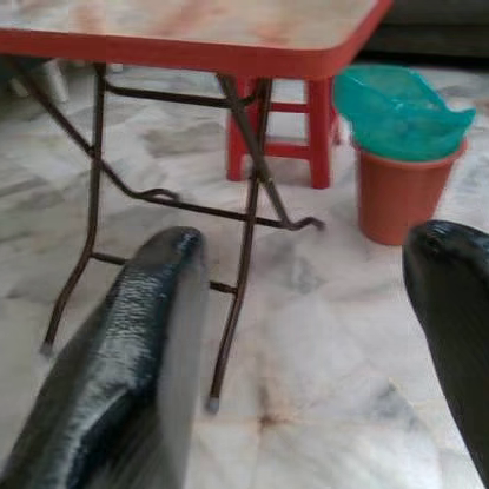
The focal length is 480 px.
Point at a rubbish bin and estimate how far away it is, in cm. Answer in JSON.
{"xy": [410, 141], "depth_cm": 99.5}
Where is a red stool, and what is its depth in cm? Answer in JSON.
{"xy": [323, 134], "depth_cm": 128.8}
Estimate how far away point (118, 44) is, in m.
0.315
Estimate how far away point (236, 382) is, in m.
0.952
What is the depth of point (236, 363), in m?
0.983
